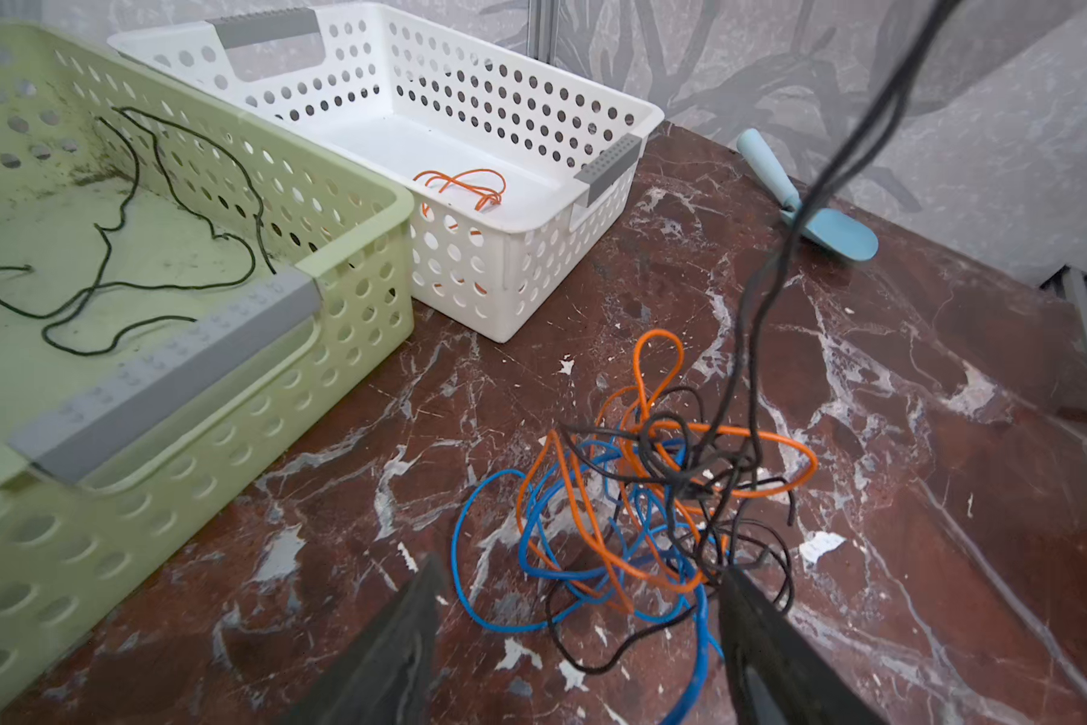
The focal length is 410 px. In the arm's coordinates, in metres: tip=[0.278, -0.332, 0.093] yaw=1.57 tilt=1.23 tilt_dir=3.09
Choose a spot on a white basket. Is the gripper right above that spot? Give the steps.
White basket: pixel (416, 99)
Going straight down, the gripper lands at: (546, 659)
Error right in the image ~ -0.152 m
Error up in the image ~ 0.420 m
Image right, in the arm's axes = (cos(yaw), sin(yaw)) = (cos(1.57), sin(1.57)) = (0.001, 1.000)
Image up, in the arm's axes = (-sin(yaw), cos(yaw)) = (-1.000, 0.001)
Move = error right * image right + error up * image up = -0.152 * (0.001, 1.000) + 0.420 * (-1.000, 0.001) = (-0.420, -0.152) m
Goal = tip + move = (0.278, -0.332) + (-0.420, -0.152) = (-0.142, -0.484) m
Length of the move = sqrt((-0.420)**2 + (-0.152)**2) = 0.447 m
Lined up (within 0.02 m)? 0.447 >= 0.02, so no
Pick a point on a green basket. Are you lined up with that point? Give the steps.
Green basket: pixel (142, 489)
Going straight down, the gripper lands at: (546, 659)
Error right in the image ~ -0.138 m
Error up in the image ~ 0.034 m
Image right, in the arm's axes = (cos(yaw), sin(yaw)) = (cos(1.57), sin(1.57)) = (0.001, 1.000)
Image up, in the arm's axes = (-sin(yaw), cos(yaw)) = (-1.000, 0.001)
Move = error right * image right + error up * image up = -0.138 * (0.001, 1.000) + 0.034 * (-1.000, 0.001) = (-0.034, -0.138) m
Goal = tip + move = (0.278, -0.332) + (-0.034, -0.138) = (0.244, -0.470) m
Length of the move = sqrt((-0.034)**2 + (-0.138)**2) = 0.142 m
Lined up (within 0.02 m)? 0.142 >= 0.02, so no
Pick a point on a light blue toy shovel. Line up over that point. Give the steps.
Light blue toy shovel: pixel (843, 235)
Going straight down, the gripper lands at: (546, 659)
Error right in the image ~ 0.261 m
Error up in the image ~ 0.311 m
Image right, in the arm's axes = (cos(yaw), sin(yaw)) = (cos(1.57), sin(1.57)) = (0.001, 1.000)
Image up, in the arm's axes = (-sin(yaw), cos(yaw)) = (-1.000, 0.001)
Move = error right * image right + error up * image up = 0.261 * (0.001, 1.000) + 0.311 * (-1.000, 0.001) = (-0.311, 0.261) m
Goal = tip + move = (0.278, -0.332) + (-0.311, 0.261) = (-0.033, -0.071) m
Length of the move = sqrt((-0.311)**2 + 0.261**2) = 0.406 m
Lined up before the move (within 0.02 m)? 0.406 >= 0.02, so no
